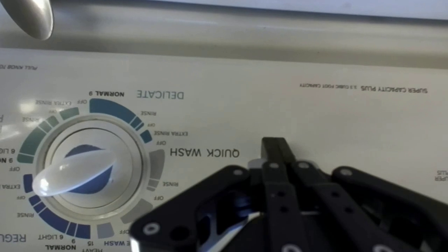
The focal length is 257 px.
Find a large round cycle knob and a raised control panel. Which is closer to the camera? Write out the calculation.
Large round cycle knob: pixel (84, 171), depth ~ 14.1 cm
Raised control panel: pixel (245, 87), depth ~ 18.4 cm
Compare the depths: 14.1 < 18.4
Closer: large round cycle knob
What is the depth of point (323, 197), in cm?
9.6
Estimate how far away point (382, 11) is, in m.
0.190
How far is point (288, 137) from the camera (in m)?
0.181
